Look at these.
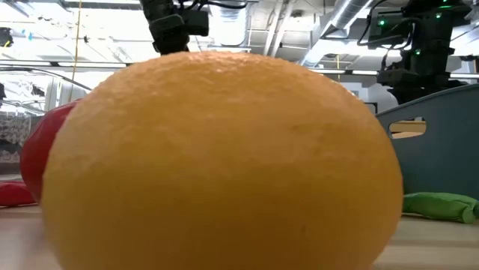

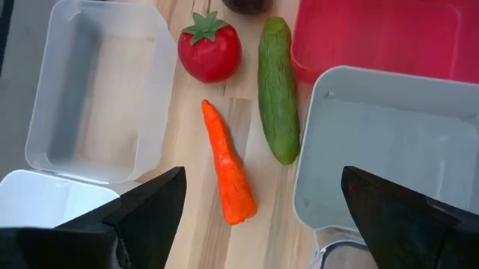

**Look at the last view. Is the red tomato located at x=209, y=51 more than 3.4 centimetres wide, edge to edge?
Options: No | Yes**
Yes

